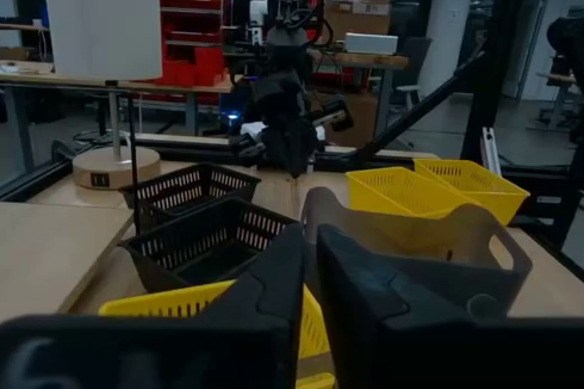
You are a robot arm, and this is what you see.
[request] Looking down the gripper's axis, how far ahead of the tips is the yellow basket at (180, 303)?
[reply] Around 15.3 centimetres forward.
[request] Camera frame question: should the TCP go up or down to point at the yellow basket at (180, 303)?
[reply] Should be down.
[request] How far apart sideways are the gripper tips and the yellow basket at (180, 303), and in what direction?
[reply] For the yellow basket at (180, 303): 8.9 centimetres left.
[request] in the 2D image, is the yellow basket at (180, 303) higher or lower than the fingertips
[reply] The yellow basket at (180, 303) is lower in the 2D image.
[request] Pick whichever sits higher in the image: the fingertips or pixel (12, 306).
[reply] In the image, the fingertips appear higher than pixel (12, 306).
